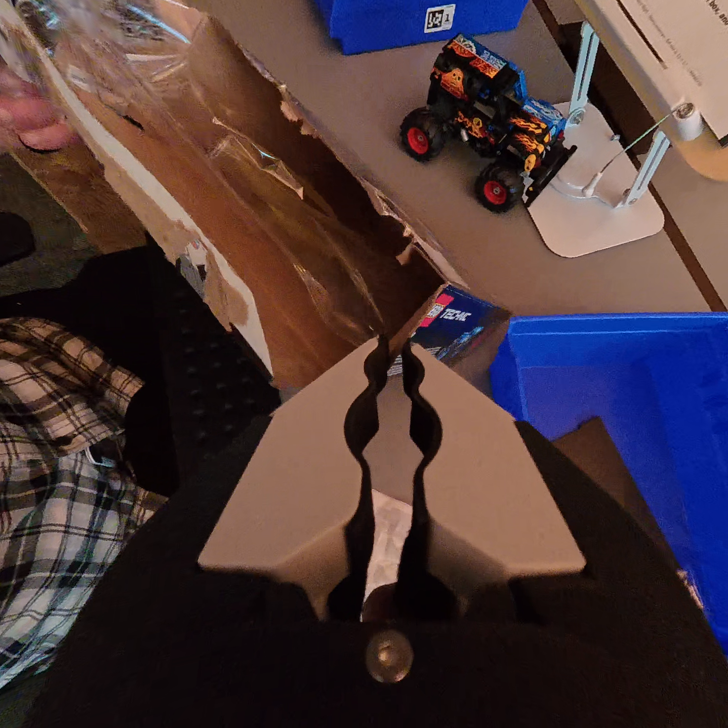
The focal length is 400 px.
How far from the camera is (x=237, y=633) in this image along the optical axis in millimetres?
51

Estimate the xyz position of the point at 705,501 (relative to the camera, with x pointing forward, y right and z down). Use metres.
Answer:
(0.350, 0.329, 0.132)

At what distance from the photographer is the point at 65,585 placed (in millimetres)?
373

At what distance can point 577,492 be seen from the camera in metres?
0.072

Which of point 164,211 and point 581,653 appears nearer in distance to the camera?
point 581,653

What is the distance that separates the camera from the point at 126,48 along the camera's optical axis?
180 mm

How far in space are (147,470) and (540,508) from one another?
499mm

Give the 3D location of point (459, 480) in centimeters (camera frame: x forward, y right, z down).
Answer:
(7.6, 1.9, 2.3)

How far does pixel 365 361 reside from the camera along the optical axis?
11.6cm

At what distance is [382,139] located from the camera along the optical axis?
52.9 centimetres

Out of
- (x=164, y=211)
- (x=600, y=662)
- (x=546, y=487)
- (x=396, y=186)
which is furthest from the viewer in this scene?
(x=396, y=186)

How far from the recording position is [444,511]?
0.070 meters

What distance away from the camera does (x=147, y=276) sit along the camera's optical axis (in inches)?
22.25

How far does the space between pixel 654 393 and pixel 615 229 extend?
213 millimetres

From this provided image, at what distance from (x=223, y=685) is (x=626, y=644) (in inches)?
2.06

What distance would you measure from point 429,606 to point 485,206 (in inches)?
17.46

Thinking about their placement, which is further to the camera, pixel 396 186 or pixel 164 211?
pixel 396 186
